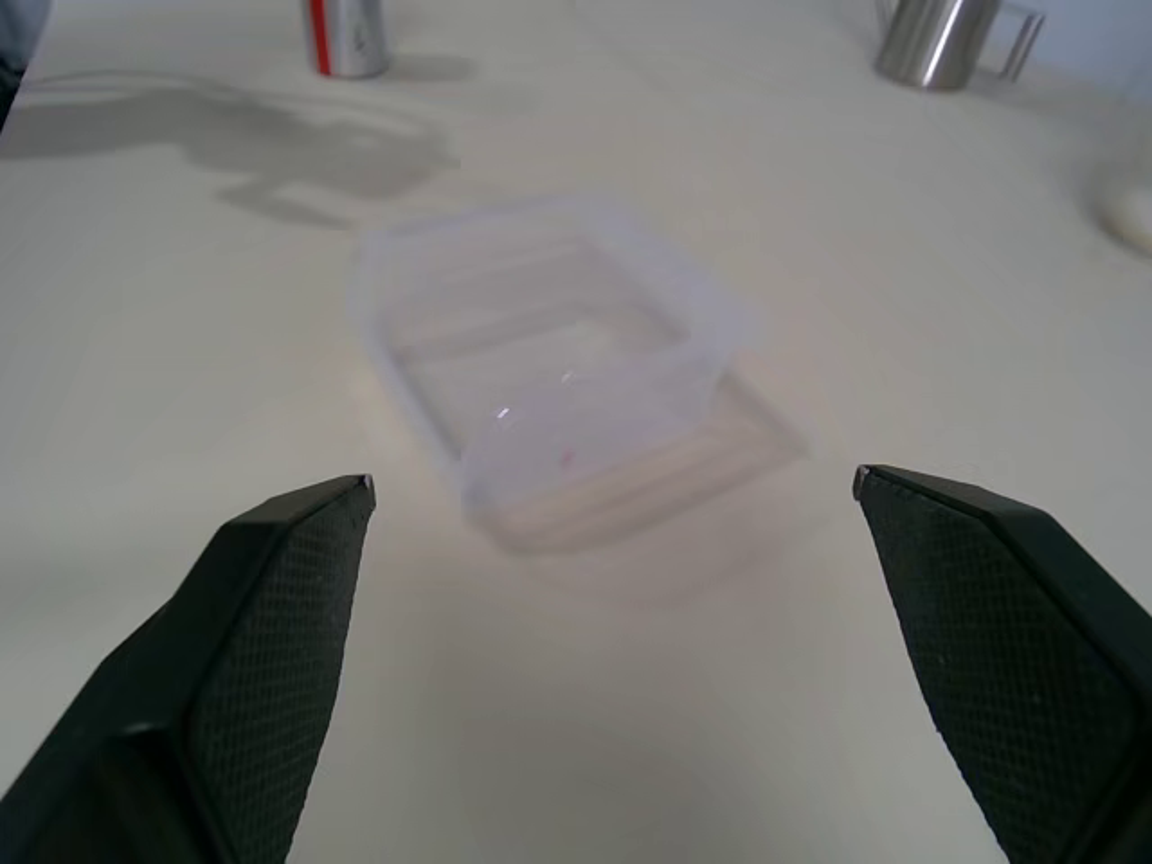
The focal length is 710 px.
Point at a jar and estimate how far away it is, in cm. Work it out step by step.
Pixel: (346, 38)
Endpoints: (310, 39), (384, 39)
Apparent size = 384 - 310 = 74 px
Physical size: about 4.6 cm
Depth = focal length * physical size / apparent size = 710 * 4.6 / 74 = 44.1 cm
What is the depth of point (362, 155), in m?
0.38
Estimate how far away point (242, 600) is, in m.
0.06
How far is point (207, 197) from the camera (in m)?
0.34
